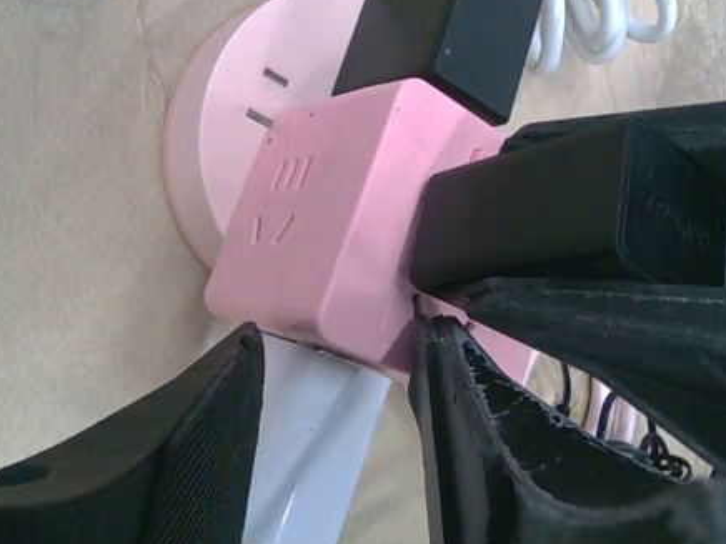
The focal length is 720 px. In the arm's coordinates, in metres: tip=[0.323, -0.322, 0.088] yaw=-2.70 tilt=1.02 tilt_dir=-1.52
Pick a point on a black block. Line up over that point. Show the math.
Black block: pixel (447, 22)
Spot straight below the gripper: (348, 328)
Gap right in the picture ≈ 0.029 m
Gap up in the picture ≈ 0.071 m
Picture right, in the arm's axes = (cos(yaw), sin(yaw)) = (cos(-2.70), sin(-2.70)) = (-0.904, -0.427)
Picture up, in the arm's axes = (-sin(yaw), cos(yaw)) = (0.427, -0.904)
Move = gap right × picture right + gap up × picture up = 0.029 × (-0.904, -0.427) + 0.071 × (0.427, -0.904) = (0.004, -0.077) m
Goal = tip + move = (0.323, -0.322) + (0.004, -0.077) = (0.327, -0.399) m
Distance to move = √(0.004² + (-0.077)²) = 0.077 m
Already lined up (within 0.02 m)? 0.077 ≥ 0.02, so no
